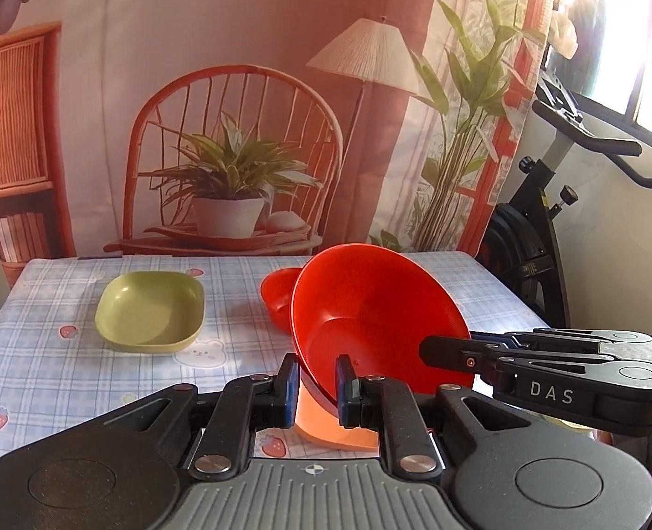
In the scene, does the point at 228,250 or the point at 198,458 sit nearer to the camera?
the point at 198,458

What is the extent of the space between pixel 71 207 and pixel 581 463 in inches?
28.54

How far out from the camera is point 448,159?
2.521 ft

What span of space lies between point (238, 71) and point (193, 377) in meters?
0.48

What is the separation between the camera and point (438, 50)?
59.2 centimetres

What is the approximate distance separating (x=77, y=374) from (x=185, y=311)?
177 millimetres

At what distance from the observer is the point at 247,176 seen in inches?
24.87

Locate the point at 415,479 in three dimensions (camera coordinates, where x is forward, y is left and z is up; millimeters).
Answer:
(54, -17, -39)

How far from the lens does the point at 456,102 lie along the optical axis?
2.244 ft

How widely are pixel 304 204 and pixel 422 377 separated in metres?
0.57

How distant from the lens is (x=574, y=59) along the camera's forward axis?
96.5cm

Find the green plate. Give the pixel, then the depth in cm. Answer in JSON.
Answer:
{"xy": [151, 312], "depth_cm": 43.8}

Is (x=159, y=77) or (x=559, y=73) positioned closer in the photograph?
(x=159, y=77)

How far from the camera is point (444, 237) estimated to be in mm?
905

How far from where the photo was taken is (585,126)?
888 millimetres

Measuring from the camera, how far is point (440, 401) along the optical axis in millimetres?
89

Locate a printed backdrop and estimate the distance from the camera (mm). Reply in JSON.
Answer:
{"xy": [238, 104], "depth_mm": 543}

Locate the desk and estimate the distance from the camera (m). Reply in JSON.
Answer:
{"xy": [43, 364], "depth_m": 0.313}

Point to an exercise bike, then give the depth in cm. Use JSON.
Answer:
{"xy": [536, 190], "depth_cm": 87.8}

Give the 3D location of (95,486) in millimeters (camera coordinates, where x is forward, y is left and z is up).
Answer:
(43, 41, -40)
